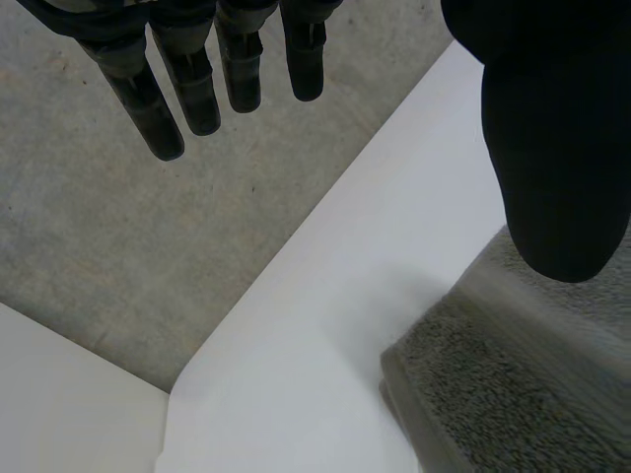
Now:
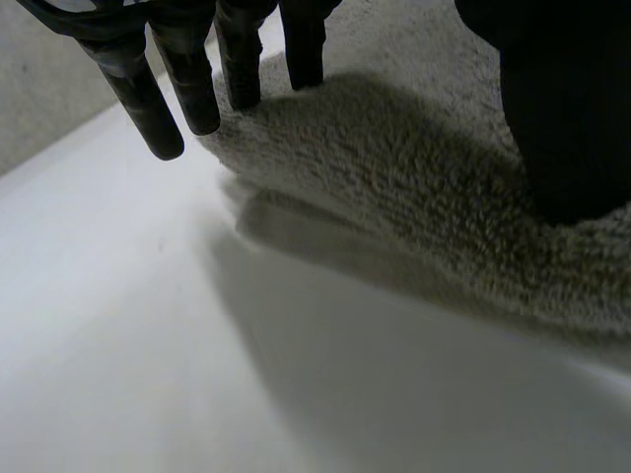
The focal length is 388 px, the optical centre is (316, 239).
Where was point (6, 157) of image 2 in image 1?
[249, 270]
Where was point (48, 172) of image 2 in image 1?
[314, 272]
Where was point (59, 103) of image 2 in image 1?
[282, 210]
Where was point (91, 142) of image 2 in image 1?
[340, 234]
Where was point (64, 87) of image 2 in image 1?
[283, 194]
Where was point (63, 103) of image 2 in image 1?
[285, 209]
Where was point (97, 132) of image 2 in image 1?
[335, 224]
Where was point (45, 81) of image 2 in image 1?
[269, 194]
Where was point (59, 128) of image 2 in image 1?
[285, 232]
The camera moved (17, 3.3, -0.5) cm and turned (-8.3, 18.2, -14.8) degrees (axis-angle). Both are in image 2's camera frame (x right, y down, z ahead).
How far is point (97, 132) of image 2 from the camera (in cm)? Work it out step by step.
Match in image 1: (335, 224)
Lens distortion: small
Without the rotation = (335, 224) rotated by (8.3, -18.2, 14.8) degrees = (221, 155)
Disparity in x = 221 - 97 = 124 px
Pixels from centre = 221 - 316 = -95 px
Depth = (focal length * move right - pixels from centre * move ahead) / disparity = (388 * 17 - (-95) * (-0.5)) / 124 = (6596 - 47.5) / 124 = 6548.5 / 124 = 52.8 cm
